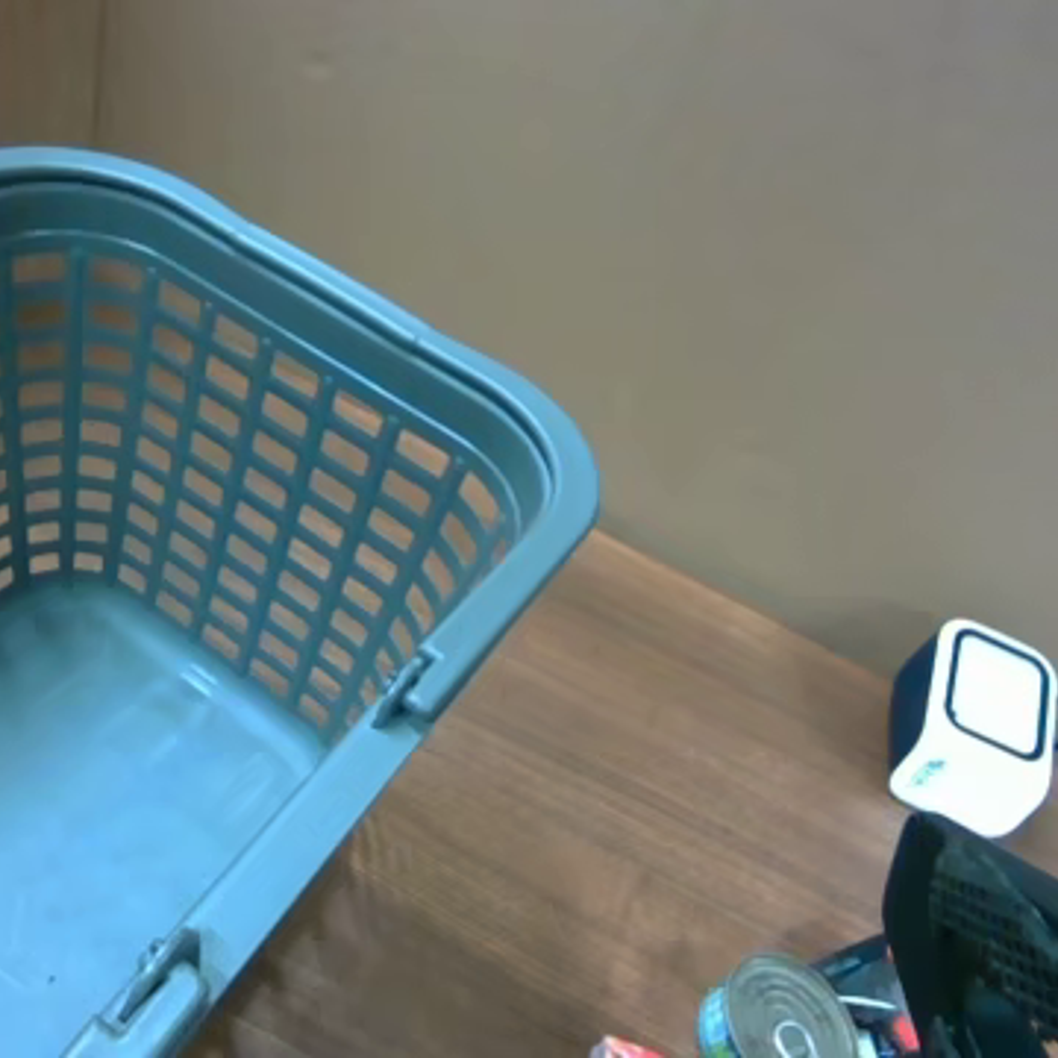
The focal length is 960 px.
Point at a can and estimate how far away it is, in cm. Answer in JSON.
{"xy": [774, 1015], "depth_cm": 49.0}
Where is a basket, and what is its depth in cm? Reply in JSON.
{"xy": [22, 533], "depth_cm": 52.2}
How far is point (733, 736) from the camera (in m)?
0.668
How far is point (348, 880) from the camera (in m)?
0.519
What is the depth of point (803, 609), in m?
0.772
